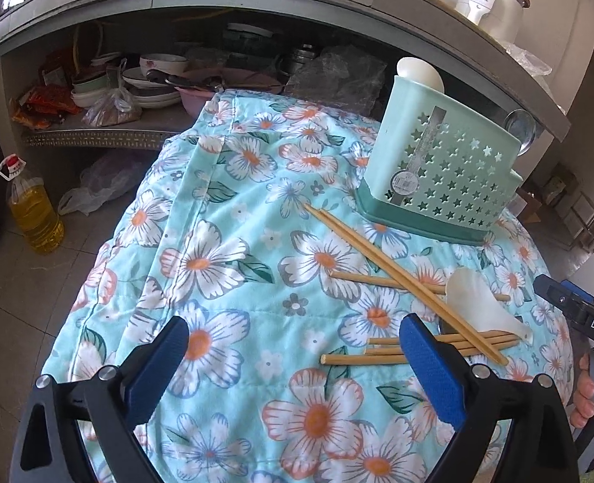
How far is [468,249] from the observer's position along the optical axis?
0.866 ft

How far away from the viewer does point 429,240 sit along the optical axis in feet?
0.84

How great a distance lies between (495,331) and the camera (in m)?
0.20

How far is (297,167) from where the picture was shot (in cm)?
27.0

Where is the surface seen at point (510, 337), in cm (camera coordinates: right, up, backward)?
(22.8, -10.1, -19.9)

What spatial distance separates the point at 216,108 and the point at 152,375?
15.39 inches

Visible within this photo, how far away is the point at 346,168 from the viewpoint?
306 mm

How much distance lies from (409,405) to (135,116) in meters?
0.74

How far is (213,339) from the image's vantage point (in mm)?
147

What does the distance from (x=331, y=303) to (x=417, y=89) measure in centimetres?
18.4

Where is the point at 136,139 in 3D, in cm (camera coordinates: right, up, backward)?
(-38.7, 24.9, -52.0)

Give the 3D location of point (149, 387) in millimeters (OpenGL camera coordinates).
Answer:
(-49, -48, -67)

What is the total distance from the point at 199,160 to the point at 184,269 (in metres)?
0.10

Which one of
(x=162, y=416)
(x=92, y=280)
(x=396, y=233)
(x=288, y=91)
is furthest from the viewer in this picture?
(x=288, y=91)

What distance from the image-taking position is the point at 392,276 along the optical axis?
210mm

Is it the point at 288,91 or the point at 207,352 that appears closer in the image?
the point at 207,352

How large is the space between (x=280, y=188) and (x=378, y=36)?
1.184ft

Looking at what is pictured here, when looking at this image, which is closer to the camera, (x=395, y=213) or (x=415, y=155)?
(x=415, y=155)

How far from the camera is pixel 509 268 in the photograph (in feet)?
0.85

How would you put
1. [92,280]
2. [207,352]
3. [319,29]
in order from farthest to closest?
[319,29] > [92,280] > [207,352]

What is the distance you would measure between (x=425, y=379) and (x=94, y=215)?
1.00m

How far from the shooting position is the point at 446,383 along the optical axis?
66 mm

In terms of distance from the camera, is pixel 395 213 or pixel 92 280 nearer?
pixel 92 280
